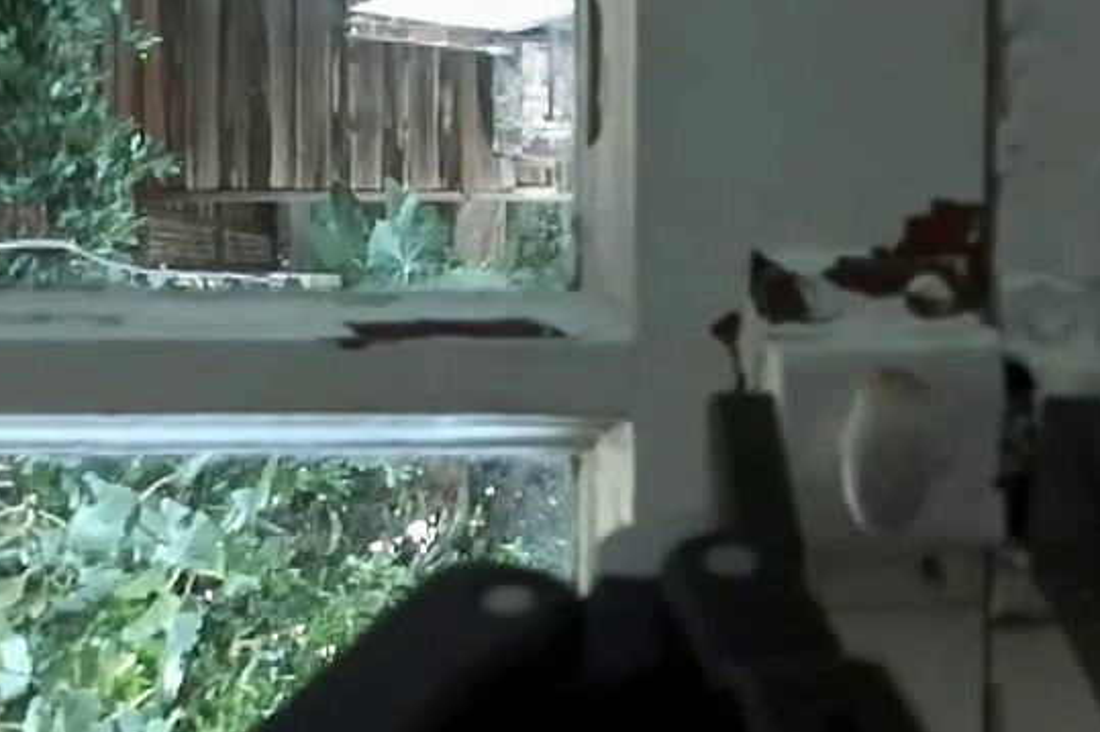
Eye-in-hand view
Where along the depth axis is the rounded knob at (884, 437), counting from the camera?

about 17.6 centimetres

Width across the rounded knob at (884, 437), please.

about 1.4 centimetres

